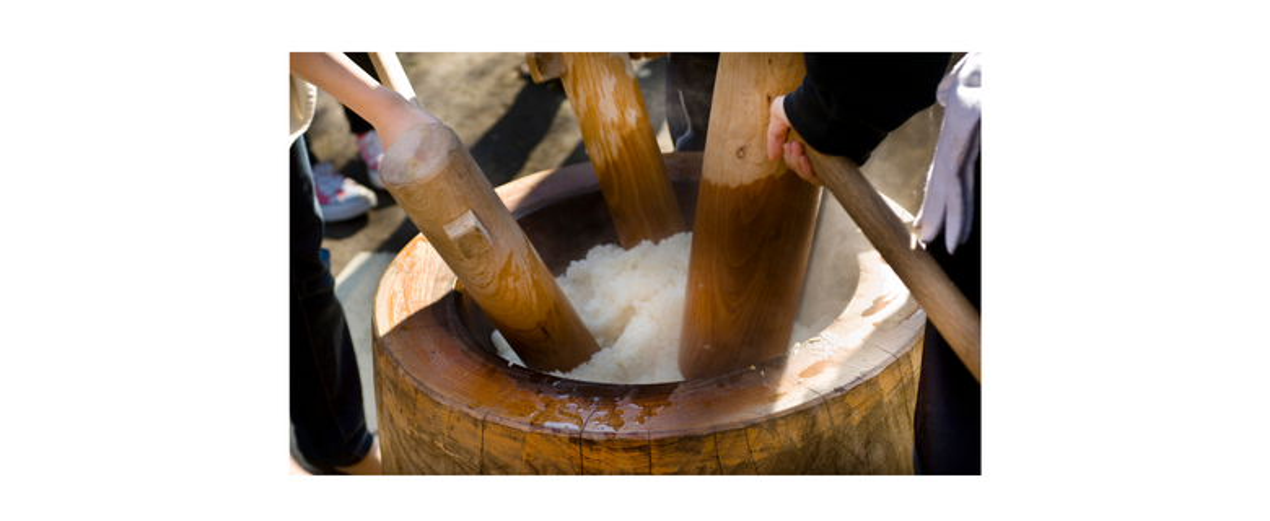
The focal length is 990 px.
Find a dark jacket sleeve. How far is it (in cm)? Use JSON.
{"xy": [862, 98], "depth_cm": 93.8}
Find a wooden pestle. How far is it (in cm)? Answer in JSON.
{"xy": [744, 225], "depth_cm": 116.2}
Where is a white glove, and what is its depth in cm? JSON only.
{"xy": [954, 158], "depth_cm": 93.1}
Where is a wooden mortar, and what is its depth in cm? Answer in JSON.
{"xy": [642, 422], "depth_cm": 96.5}
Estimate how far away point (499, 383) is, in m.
1.04
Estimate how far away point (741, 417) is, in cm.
96.4
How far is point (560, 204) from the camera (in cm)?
140.4
